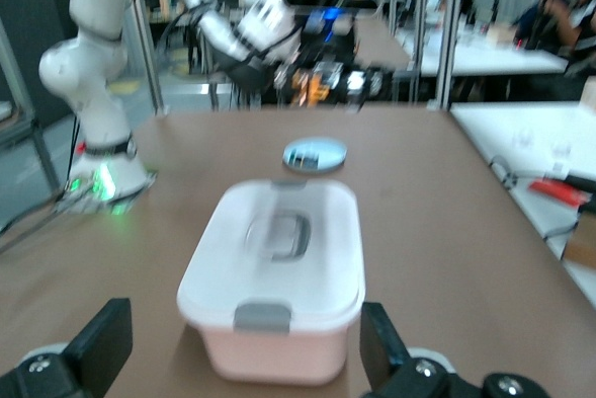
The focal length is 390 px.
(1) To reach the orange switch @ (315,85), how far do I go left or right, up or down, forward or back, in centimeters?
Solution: Right: 6.5 centimeters, up: 12.5 centimeters and forward: 35.4 centimeters.
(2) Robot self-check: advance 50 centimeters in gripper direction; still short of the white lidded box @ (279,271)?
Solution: No.
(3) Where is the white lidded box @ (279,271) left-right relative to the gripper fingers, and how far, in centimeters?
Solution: Right: 1.9 centimeters.
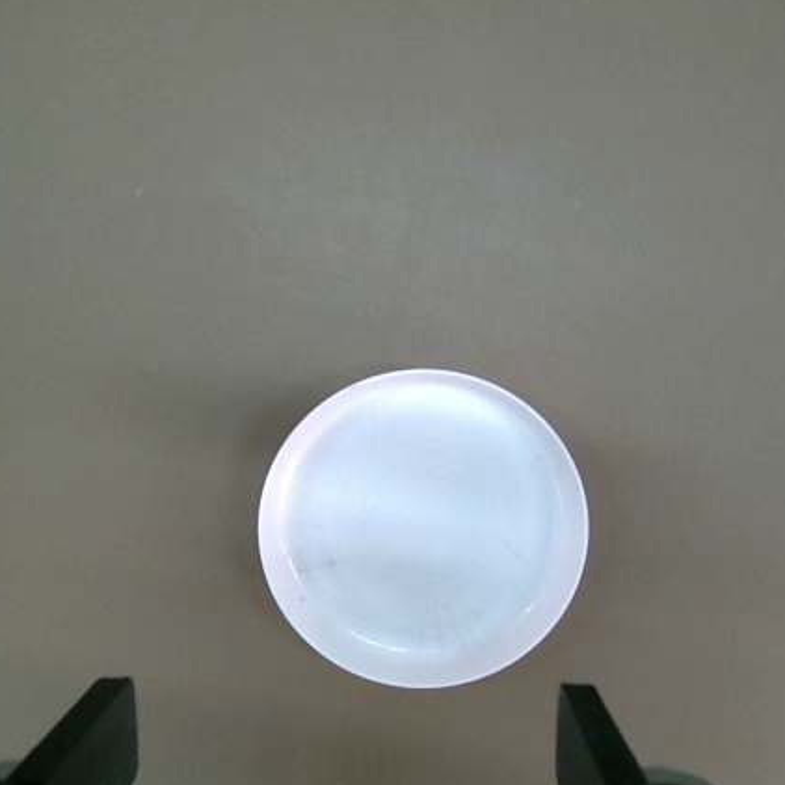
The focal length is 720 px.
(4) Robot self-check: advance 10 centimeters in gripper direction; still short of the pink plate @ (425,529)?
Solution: Yes.
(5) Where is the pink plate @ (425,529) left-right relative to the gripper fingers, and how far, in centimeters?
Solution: Right: 2.7 centimeters.
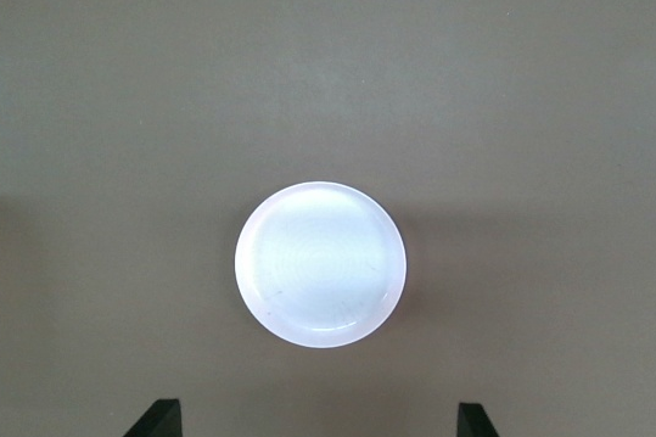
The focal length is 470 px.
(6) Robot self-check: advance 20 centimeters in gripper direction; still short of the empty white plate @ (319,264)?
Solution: Yes.
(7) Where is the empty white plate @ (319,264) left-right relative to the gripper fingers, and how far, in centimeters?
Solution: Left: 2.5 centimeters.
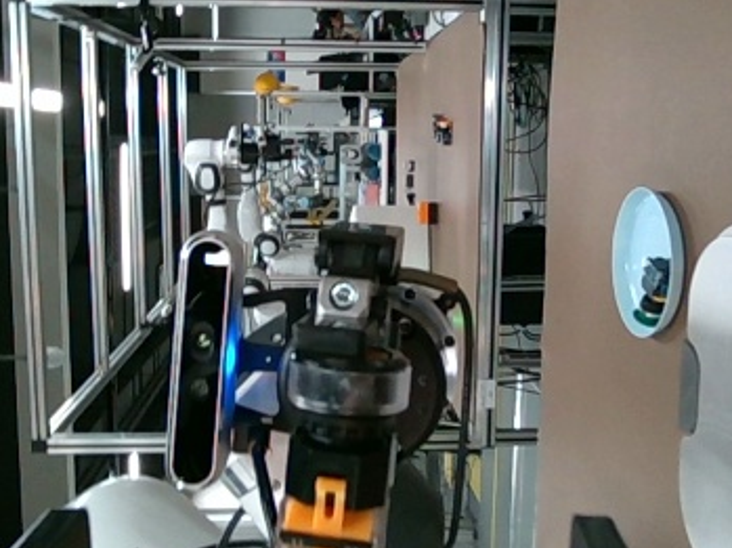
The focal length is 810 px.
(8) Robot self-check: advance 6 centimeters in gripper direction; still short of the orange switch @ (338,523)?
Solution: Yes.
